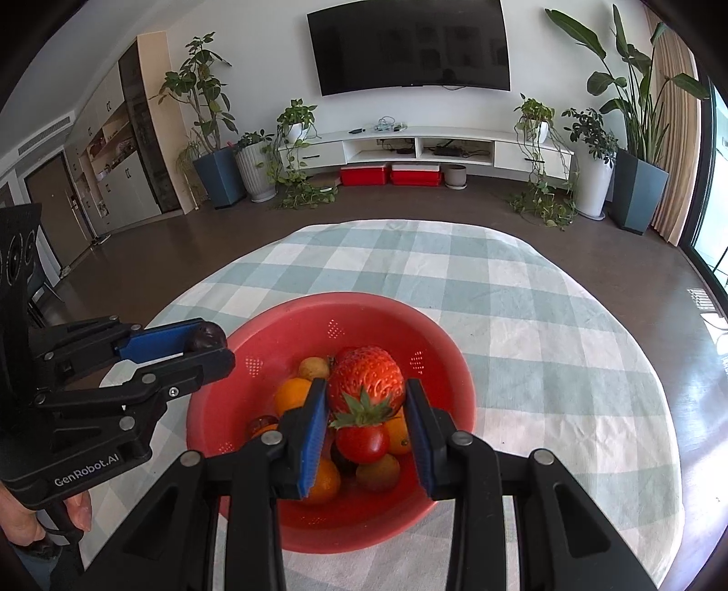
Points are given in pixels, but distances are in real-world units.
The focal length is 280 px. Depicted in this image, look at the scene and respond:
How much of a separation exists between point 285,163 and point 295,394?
6.810 ft

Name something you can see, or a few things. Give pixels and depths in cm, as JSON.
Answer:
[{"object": "bench", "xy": [523, 318], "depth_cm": 26.1}]

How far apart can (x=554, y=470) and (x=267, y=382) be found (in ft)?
0.728

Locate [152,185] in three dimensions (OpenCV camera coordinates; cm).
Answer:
(-247.1, -151.8, 227.1)

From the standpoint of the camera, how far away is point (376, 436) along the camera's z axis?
149mm

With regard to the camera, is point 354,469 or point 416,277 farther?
point 416,277

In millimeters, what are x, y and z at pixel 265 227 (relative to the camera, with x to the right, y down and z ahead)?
(-652, -579, 1696)

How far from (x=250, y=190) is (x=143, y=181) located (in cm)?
178.7

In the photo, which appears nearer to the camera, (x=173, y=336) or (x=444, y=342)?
(x=173, y=336)

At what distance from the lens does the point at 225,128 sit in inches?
73.08

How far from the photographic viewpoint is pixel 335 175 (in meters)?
1.966

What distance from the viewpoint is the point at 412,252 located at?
37.0 cm

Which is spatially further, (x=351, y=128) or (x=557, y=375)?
(x=351, y=128)

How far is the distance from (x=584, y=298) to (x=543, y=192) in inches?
60.16

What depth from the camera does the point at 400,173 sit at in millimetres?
1791

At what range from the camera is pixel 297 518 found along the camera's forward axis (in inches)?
5.03

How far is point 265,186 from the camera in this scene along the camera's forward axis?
6.534 feet

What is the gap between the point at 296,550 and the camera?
0.099 meters
